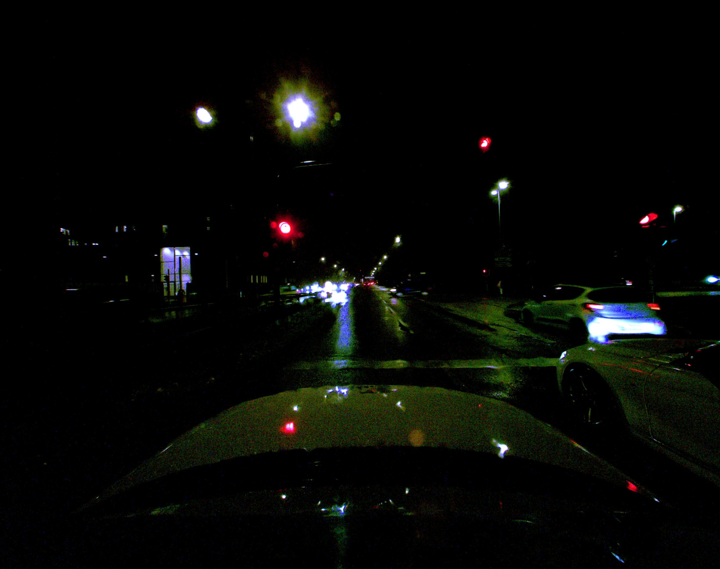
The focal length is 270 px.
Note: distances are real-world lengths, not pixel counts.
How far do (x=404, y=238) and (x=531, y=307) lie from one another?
5085cm

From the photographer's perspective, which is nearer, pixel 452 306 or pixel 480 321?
pixel 480 321

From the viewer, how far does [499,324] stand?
946cm

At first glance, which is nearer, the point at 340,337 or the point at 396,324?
the point at 340,337

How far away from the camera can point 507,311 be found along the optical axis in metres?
13.4

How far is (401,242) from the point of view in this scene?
56.4 meters

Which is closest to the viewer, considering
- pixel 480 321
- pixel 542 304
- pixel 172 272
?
pixel 542 304

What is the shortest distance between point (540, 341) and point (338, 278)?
3652cm

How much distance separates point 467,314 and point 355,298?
1205 inches

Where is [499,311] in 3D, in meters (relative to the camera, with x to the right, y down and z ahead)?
(6.61, 1.40, 13.26)

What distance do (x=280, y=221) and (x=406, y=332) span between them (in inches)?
213

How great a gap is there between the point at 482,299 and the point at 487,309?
7228 millimetres

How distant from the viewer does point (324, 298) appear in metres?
15.2

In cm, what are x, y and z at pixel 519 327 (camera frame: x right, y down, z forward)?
(500, 144, 874)

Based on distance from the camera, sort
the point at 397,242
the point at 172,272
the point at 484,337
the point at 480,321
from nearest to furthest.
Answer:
the point at 484,337, the point at 480,321, the point at 172,272, the point at 397,242

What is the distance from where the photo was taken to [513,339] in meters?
7.18

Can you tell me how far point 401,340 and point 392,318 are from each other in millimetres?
4109

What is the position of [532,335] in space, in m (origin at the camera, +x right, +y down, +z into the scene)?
(4.71, 1.47, 7.59)

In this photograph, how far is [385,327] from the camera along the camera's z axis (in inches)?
370

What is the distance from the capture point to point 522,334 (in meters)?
7.80

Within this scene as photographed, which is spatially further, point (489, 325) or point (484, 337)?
point (489, 325)

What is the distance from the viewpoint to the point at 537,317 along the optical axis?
868 cm

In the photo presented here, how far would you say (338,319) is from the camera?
1162cm
